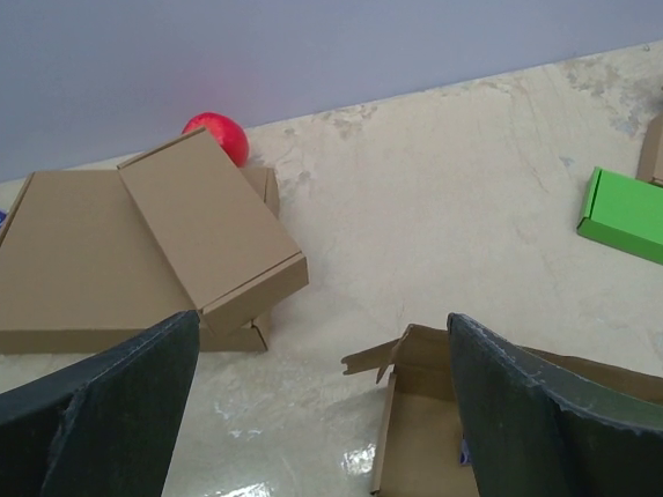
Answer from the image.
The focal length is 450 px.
The depth of the spot at column 559, row 439 is 7.2 centimetres.
Looking at the spot at column 375, row 67 and the spot at column 347, row 1, the one further back is the spot at column 375, row 67.
The camera is separated from the spot at column 252, row 194 by 39.2 centimetres.
Looking through the camera, the spot at column 582, row 149 is about 56.0 centimetres away.
The spot at column 564, row 380 and the spot at column 582, row 149 are 56.7 centimetres apart.
In the depth comparison of the spot at column 646, row 117 and the spot at column 564, row 380, the closer one is the spot at column 564, row 380.
